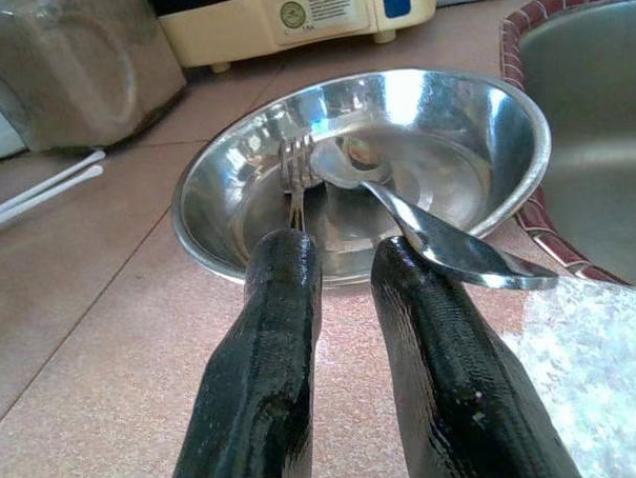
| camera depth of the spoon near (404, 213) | 9.9 cm |
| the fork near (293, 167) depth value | 22.2 cm |
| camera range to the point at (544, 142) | 15.9 cm |
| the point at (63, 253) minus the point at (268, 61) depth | -13.4 cm |
